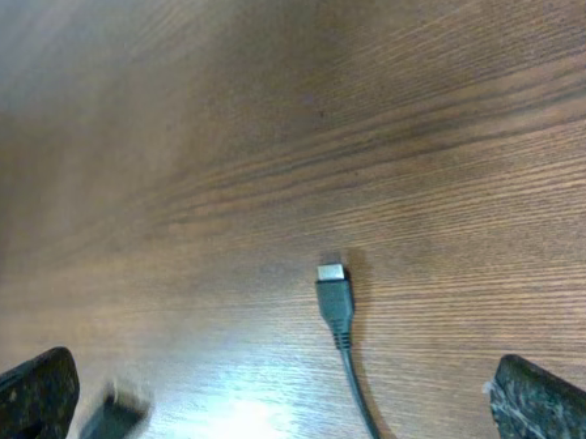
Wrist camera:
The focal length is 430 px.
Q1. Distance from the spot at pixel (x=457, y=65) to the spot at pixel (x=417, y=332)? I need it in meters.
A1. 0.140 m

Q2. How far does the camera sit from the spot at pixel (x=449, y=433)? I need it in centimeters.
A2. 22.0 cm

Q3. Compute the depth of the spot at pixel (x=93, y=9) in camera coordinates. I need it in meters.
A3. 0.447 m

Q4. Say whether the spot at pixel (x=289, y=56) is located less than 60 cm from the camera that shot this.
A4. yes

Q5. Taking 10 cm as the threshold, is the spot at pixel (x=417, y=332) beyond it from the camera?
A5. yes

